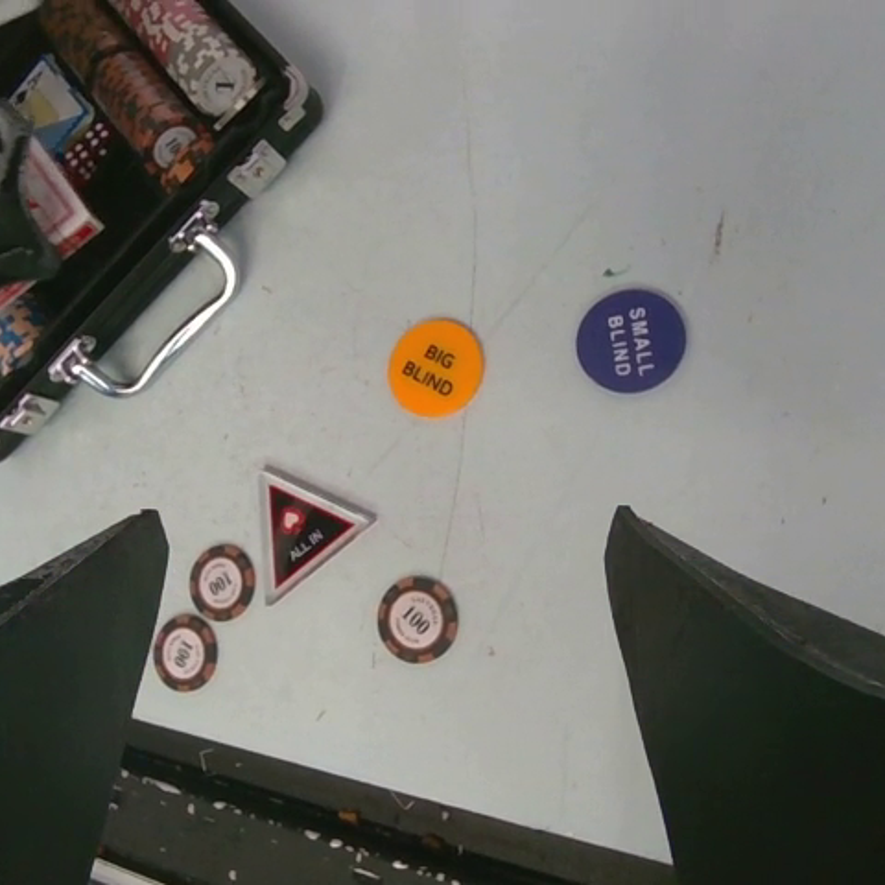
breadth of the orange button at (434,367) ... 0.048m
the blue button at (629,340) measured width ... 0.048m
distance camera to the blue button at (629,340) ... 0.356m
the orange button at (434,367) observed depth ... 0.392m
